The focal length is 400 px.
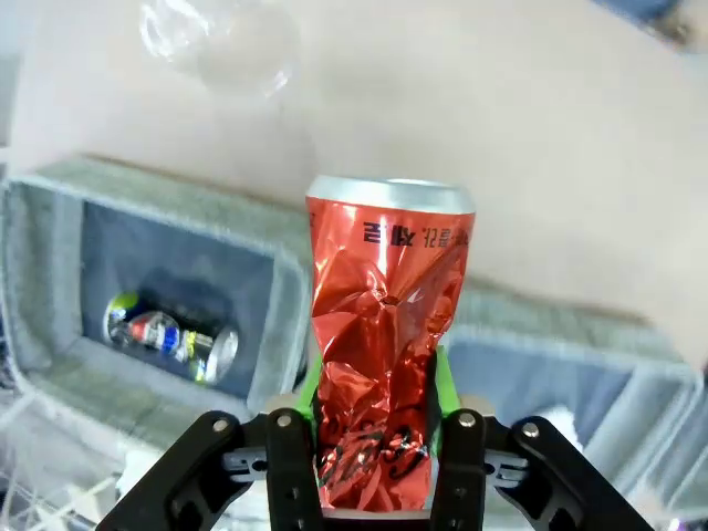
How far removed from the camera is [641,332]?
11.88 inches

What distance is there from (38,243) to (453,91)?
1.290 ft

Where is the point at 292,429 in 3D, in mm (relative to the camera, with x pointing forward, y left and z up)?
(103, 18, -43)

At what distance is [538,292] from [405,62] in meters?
0.22

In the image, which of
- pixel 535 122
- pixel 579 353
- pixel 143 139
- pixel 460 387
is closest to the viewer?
pixel 579 353

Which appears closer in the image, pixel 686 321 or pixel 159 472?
pixel 159 472

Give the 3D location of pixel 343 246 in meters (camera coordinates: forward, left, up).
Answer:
(0.110, 0.004, 0.007)

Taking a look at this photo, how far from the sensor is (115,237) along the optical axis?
1.060ft

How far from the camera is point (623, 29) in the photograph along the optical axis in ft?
0.78

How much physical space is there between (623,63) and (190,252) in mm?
402

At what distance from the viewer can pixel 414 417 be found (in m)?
0.12

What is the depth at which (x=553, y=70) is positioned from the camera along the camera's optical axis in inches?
10.23

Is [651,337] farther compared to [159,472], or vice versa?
[651,337]

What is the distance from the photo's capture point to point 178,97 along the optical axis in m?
0.28

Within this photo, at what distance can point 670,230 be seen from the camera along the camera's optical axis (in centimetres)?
29.2

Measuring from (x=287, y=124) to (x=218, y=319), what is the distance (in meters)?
0.18

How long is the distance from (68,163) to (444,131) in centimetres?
32.0

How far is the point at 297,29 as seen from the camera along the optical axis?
0.867ft

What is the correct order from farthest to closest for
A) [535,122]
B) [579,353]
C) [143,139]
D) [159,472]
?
1. [143,139]
2. [535,122]
3. [579,353]
4. [159,472]

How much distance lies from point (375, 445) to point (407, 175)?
0.22m

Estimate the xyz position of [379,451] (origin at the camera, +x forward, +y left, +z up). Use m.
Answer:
(0.122, -0.007, -0.059)

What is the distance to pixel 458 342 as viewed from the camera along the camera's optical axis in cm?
33.2
